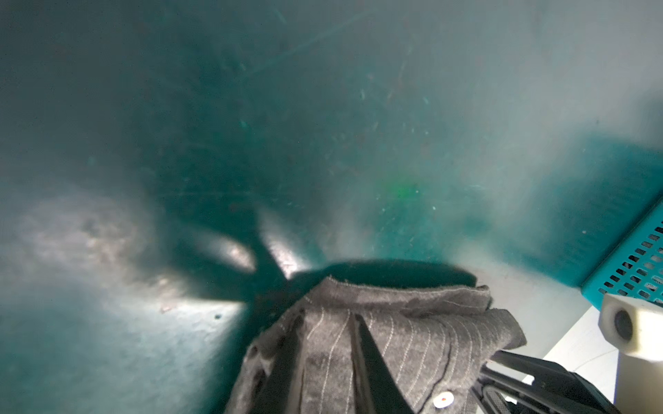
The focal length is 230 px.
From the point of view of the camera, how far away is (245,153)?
6.3cm

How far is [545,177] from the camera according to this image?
5.52 inches

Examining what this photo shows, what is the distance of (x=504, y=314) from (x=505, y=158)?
0.13 m

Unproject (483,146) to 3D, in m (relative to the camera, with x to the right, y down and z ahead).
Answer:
(0.069, -0.024, 0.103)

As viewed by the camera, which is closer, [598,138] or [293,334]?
[293,334]

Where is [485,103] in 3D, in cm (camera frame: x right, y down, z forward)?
(6.3, -3.8, 9.3)

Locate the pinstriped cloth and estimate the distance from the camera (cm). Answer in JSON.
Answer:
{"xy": [394, 323], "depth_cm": 12.0}

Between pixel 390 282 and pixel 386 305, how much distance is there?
0.01 metres

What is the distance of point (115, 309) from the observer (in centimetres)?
6.7

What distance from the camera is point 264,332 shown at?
3.77 inches

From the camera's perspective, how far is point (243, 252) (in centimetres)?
7.7

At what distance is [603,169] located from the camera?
0.17 m

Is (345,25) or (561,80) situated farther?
(561,80)

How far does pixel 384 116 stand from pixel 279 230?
0.05m

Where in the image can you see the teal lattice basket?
[638, 273]

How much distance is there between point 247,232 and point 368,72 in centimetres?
5.9

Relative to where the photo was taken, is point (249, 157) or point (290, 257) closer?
point (249, 157)

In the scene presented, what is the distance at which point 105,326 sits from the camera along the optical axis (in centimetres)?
6.8

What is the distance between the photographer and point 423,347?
12.7 cm
